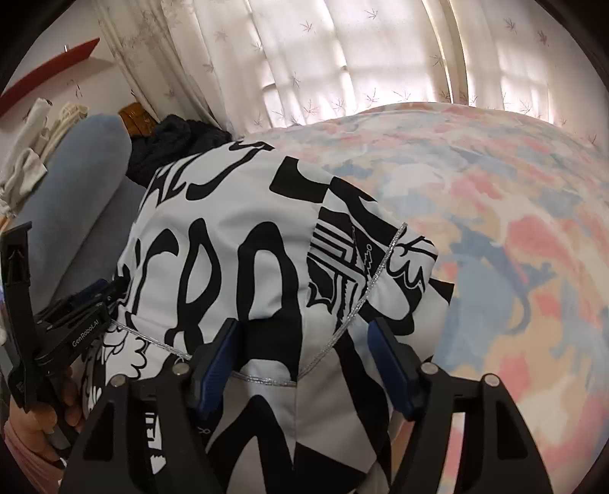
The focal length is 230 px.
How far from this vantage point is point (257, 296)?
0.11 m

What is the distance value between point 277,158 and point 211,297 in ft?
0.32

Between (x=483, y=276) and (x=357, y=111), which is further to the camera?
(x=357, y=111)

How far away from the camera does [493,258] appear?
216 mm

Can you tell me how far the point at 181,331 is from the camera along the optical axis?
127 millimetres

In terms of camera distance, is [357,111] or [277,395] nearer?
[277,395]

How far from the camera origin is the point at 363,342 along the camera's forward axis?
10.5 centimetres

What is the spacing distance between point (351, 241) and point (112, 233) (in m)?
0.69

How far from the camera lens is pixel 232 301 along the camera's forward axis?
12.0 centimetres

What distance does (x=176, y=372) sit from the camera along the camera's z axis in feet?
0.23

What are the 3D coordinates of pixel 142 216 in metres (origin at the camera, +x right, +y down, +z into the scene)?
(-0.160, -0.044, 0.185)

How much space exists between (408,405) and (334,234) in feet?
0.30

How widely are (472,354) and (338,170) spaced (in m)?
0.40

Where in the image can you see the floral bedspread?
[514, 236]

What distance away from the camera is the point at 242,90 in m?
0.77

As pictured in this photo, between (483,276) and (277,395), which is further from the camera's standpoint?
(483,276)

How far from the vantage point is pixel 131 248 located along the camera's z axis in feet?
0.58

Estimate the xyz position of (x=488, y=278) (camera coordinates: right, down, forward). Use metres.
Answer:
(0.211, 0.020, 0.206)
